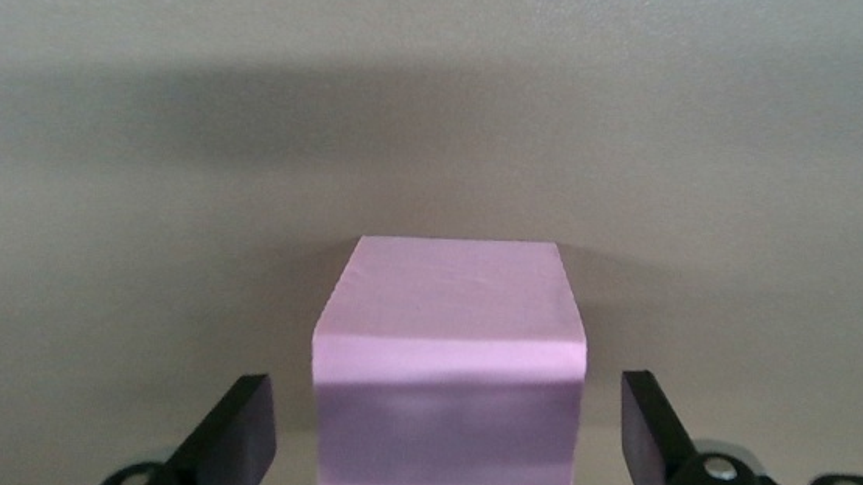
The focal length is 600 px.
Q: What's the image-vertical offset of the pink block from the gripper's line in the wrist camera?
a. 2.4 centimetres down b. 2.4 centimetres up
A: b.
